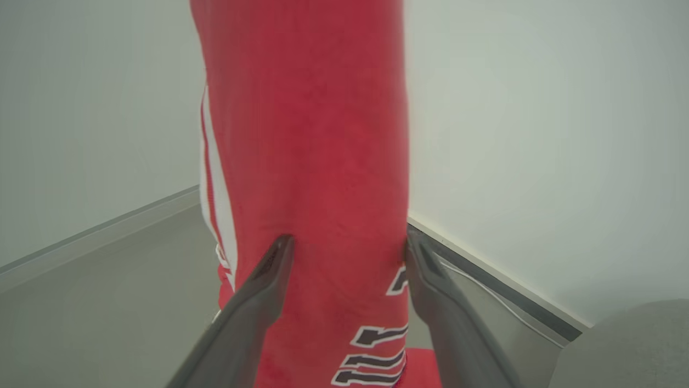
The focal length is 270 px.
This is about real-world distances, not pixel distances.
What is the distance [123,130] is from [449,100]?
58.8 centimetres

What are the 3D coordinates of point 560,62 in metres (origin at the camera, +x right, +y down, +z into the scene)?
(0.254, -0.154, 0.320)

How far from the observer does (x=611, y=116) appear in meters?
0.302

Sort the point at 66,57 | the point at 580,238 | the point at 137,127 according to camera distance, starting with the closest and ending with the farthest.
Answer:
the point at 580,238 → the point at 66,57 → the point at 137,127

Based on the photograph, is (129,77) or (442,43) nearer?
(442,43)

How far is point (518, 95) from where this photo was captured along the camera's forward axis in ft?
1.179

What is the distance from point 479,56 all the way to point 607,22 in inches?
5.20

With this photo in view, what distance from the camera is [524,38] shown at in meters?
0.332

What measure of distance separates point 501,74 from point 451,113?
7.8 cm

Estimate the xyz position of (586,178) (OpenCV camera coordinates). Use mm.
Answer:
(306, -20, 336)

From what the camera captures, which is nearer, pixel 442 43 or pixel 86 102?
pixel 442 43

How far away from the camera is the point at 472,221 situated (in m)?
0.448

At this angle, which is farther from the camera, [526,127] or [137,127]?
[137,127]

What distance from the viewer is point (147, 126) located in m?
0.539

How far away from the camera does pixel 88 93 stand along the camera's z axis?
1.487 feet

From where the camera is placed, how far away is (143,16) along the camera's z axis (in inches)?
18.09

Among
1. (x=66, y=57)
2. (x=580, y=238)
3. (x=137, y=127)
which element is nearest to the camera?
(x=580, y=238)

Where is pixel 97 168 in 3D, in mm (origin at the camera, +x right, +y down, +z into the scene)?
(-469, -49, 502)

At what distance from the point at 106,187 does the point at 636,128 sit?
0.827 metres

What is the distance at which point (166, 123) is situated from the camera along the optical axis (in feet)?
1.810

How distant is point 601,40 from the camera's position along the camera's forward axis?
284 mm

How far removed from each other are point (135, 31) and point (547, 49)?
623 millimetres

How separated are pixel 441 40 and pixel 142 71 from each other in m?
0.518
